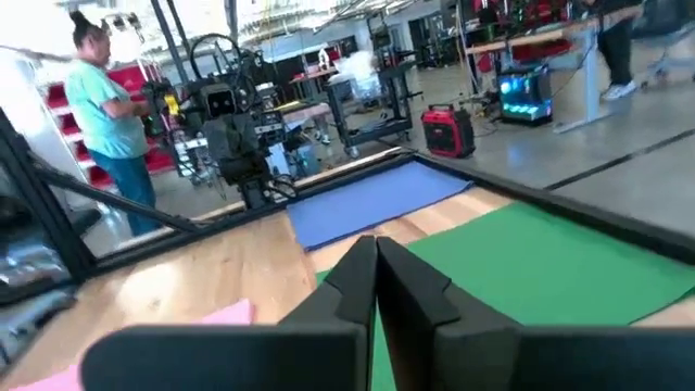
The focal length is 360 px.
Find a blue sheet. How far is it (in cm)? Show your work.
Location: (329, 216)
Edges: (294, 230), (443, 172)
Apparent size = √((443 - 294)² + (230 - 172)²) = 160 px
Real size ≈ 30.6 cm
Depth = focal length × real size / apparent size = 360 × 30.6 / 160 = 68.8 cm
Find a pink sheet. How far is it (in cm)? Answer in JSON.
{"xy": [237, 314], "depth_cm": 43.9}
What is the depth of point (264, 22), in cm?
416.0
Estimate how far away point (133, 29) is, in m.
4.070
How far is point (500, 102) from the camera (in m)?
3.792
